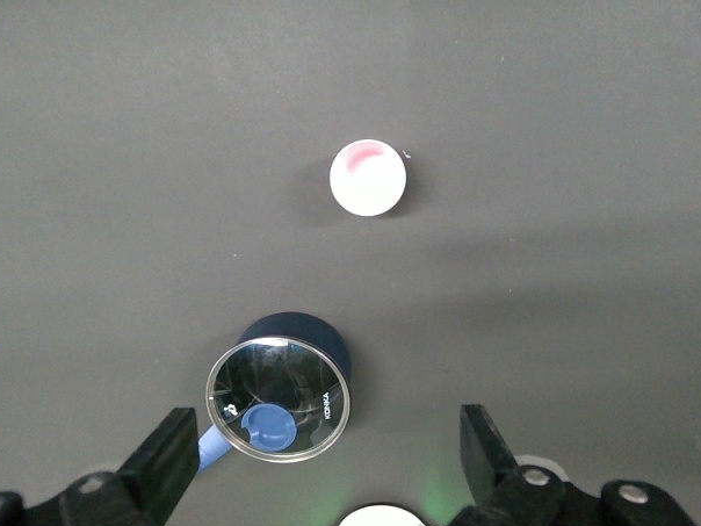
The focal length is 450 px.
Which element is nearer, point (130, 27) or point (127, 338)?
point (130, 27)

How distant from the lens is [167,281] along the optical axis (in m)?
0.580

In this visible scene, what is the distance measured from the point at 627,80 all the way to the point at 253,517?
768 millimetres

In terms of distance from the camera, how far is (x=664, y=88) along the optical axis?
18.86 inches

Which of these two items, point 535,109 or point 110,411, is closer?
point 535,109

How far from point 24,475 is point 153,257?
0.428 meters

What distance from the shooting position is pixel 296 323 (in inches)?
21.95

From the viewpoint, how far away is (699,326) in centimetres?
55.5

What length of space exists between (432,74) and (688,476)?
65.1cm

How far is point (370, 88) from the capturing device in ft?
1.637

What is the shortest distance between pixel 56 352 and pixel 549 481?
691 mm

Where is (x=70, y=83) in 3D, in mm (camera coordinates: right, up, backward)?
(-320, 206, -516)

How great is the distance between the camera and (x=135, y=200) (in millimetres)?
552

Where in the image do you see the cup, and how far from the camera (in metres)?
(367, 177), 0.480 metres

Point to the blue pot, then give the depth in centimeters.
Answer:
(280, 383), 53.0 centimeters

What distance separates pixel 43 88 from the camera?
52.0 centimetres

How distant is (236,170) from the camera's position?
534 mm

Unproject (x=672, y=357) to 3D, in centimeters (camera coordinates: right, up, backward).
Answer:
(41.7, -12.2, -56.8)

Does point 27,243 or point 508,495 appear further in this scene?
point 27,243
